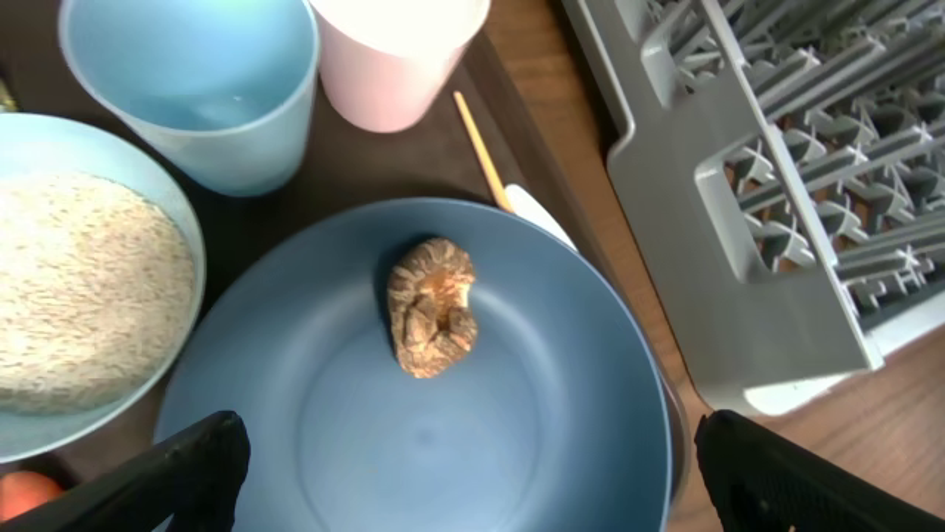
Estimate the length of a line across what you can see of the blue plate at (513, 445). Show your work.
True size ≈ 19.0 cm
Edge pixels: (180, 365), (653, 365)
Size in the image = 653 - 180 = 473 px
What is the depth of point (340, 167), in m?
0.246
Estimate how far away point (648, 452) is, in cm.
21.4
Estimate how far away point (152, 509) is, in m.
0.068
